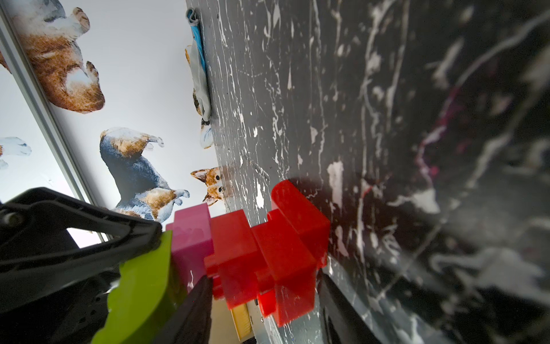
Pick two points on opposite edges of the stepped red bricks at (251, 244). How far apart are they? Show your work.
Physical size ≈ 6.6 cm
Edge pixels: (211, 233), (324, 265)
Apparent size = √((324 − 211)² + (265 − 233)²) = 117 px
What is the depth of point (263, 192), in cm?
20.4
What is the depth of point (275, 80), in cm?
12.1
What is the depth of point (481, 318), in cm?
4.6
